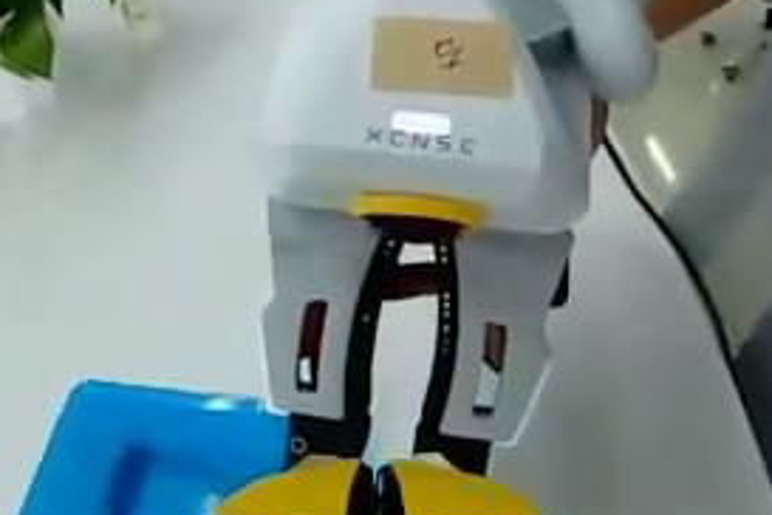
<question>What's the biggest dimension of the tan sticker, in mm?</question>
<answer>25 millimeters.</answer>
